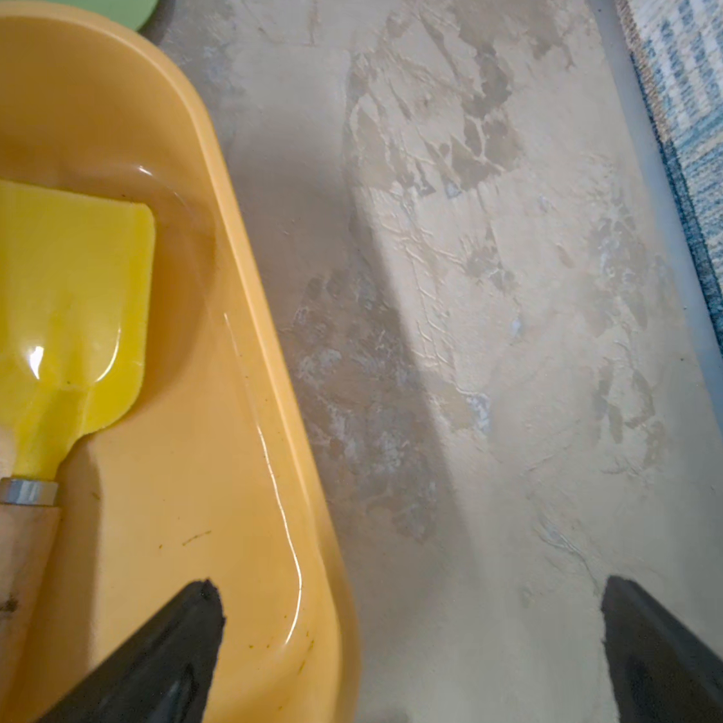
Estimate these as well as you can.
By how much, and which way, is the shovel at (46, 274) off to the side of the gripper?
Measured sideways from the fingers, the position of the shovel is 13.7 centimeters to the left.
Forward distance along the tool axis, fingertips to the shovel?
The forward offset of the shovel from the gripper's fingertips along the gripper's axis is 9.5 centimeters.
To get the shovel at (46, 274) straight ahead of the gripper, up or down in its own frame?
In the gripper frame, pointing straight at the shovel at (46, 274) requires the gripper to move up.
